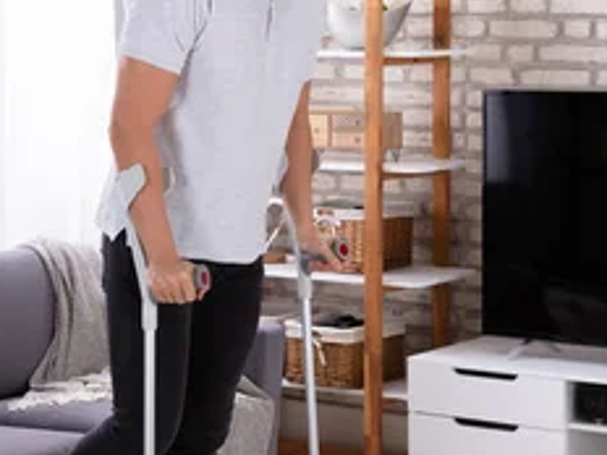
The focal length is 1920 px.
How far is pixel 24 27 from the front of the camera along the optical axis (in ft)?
18.7

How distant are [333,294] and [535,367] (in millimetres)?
1143

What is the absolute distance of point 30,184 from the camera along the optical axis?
18.9 feet

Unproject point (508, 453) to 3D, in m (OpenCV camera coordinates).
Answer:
(0.55, 0.60, 5.11)

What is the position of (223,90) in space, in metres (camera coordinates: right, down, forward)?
(-0.14, -0.25, 3.48)

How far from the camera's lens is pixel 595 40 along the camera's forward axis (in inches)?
215

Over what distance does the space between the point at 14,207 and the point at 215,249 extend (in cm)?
230

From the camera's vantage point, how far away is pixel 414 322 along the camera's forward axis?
19.4ft

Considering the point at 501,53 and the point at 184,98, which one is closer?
the point at 184,98

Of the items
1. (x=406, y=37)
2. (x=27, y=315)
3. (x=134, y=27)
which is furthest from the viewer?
(x=406, y=37)

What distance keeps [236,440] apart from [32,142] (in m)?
1.60

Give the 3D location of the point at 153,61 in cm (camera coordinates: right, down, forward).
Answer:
(-26, -29, 337)

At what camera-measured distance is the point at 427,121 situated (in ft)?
19.1

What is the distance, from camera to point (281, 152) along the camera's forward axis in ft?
12.0

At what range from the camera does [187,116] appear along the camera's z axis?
349 centimetres

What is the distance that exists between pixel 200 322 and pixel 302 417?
2450 mm

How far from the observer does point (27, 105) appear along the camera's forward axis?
226 inches

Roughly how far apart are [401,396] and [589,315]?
0.66m

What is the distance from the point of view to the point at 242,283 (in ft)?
11.9

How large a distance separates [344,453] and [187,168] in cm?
248

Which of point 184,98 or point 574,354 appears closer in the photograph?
point 184,98

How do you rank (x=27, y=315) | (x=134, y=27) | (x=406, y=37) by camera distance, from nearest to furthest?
(x=134, y=27) → (x=27, y=315) → (x=406, y=37)

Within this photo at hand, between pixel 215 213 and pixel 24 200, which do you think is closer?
pixel 215 213
